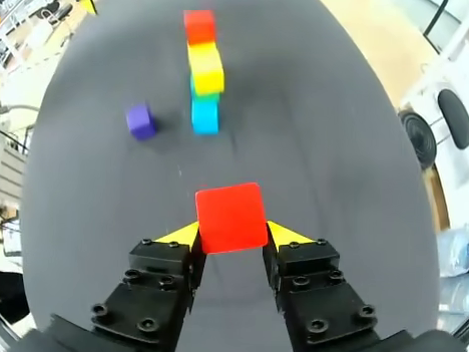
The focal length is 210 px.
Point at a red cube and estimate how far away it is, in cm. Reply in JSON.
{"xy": [231, 217], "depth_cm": 9.8}
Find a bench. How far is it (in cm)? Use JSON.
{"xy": [336, 113], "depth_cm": 29.1}
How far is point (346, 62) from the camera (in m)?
0.342
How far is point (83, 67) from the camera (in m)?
0.318
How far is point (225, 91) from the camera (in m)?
0.297
